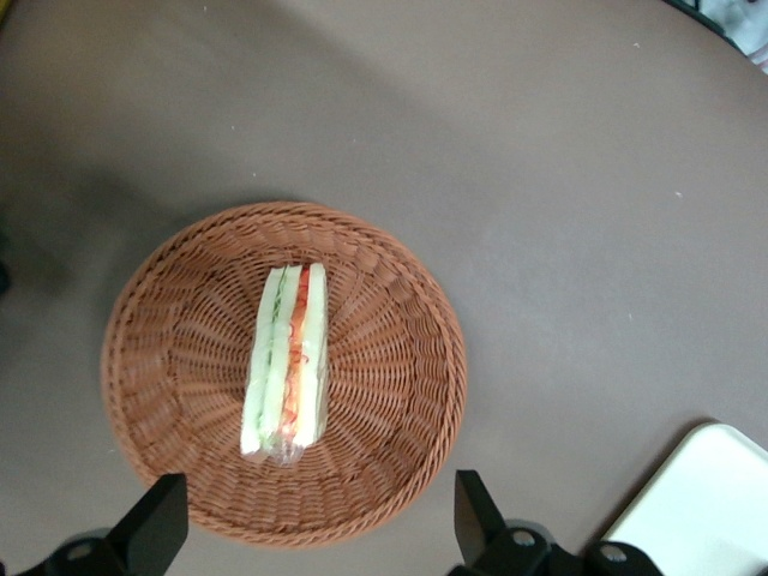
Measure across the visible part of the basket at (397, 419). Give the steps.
Physical size ≈ 29.1 cm
Edges: (145, 262), (426, 485)
Apparent size = √((426 − 145)² + (485 − 262)²) = 359 px
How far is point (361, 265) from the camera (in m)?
0.400
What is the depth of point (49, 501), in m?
0.437
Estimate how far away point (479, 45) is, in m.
0.399
